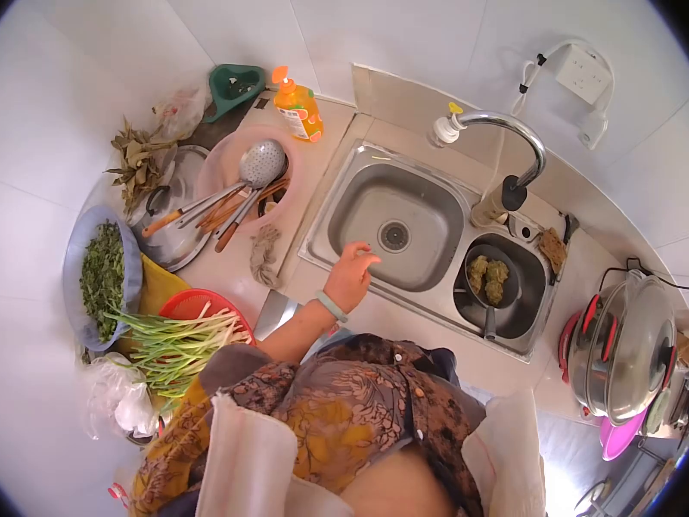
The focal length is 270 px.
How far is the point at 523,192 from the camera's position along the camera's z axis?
43.1cm

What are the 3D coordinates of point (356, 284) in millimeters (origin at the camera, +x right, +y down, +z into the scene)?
(21, 44, 439)

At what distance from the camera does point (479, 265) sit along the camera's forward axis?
2.333 ft

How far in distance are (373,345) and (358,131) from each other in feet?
1.91

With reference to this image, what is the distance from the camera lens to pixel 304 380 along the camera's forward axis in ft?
0.86

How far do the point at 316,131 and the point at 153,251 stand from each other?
62.9 centimetres

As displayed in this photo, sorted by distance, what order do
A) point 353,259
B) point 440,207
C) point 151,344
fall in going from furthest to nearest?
point 440,207 > point 151,344 > point 353,259

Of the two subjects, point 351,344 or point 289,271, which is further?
point 289,271

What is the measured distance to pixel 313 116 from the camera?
0.59m

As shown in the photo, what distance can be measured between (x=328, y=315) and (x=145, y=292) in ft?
2.10

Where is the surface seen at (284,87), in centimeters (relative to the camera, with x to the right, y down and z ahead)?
(-12.9, -38.4, 49.5)

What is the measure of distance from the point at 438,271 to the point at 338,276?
0.43 meters

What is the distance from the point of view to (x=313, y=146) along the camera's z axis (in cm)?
73.1

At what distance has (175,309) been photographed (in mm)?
634

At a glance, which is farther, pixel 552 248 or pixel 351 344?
pixel 552 248

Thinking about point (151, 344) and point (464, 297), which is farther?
point (464, 297)

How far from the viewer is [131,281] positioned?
0.56m

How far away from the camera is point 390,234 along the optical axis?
2.716 ft

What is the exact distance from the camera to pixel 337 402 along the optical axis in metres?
0.23

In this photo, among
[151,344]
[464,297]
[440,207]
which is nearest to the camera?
[151,344]

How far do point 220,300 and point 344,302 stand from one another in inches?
15.49

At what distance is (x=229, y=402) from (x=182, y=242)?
708 mm

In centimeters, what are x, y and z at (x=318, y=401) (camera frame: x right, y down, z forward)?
(-2.3, 13.8, 22.8)
